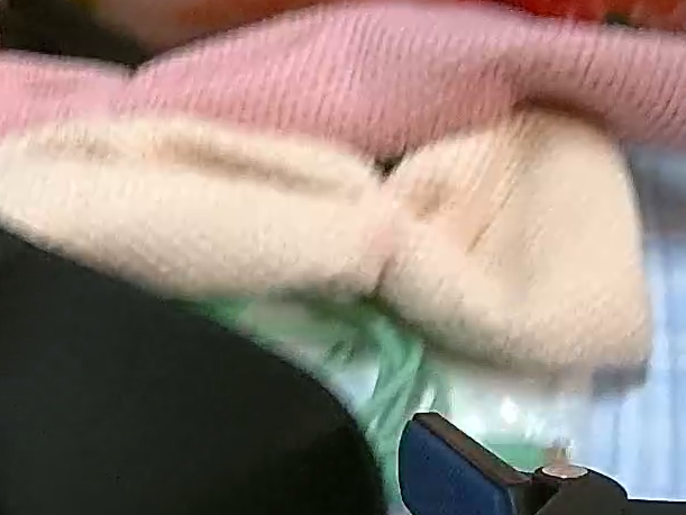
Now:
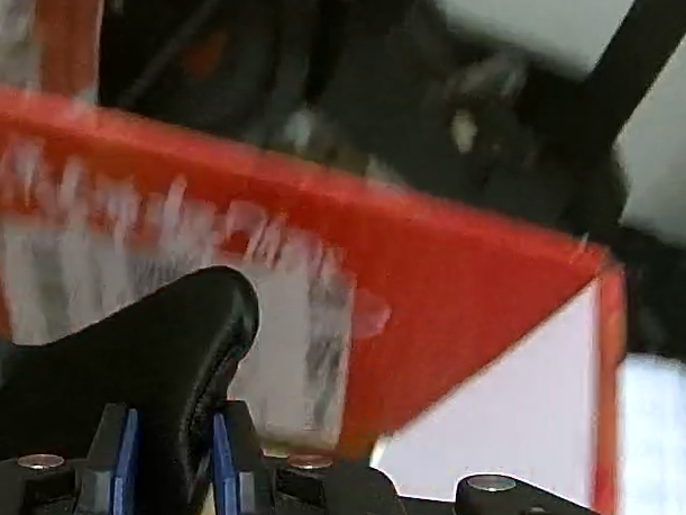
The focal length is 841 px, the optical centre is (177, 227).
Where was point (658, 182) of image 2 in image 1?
out of view
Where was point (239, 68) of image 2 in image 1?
out of view
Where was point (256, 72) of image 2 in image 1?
out of view
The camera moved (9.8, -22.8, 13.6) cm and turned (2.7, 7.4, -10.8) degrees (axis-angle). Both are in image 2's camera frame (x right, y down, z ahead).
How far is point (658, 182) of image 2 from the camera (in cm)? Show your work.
In image 1: out of view, so can't triangulate
Depth: about 102.4 cm
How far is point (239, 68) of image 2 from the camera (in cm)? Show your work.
In image 1: out of view, so can't triangulate
Depth: about 103.3 cm
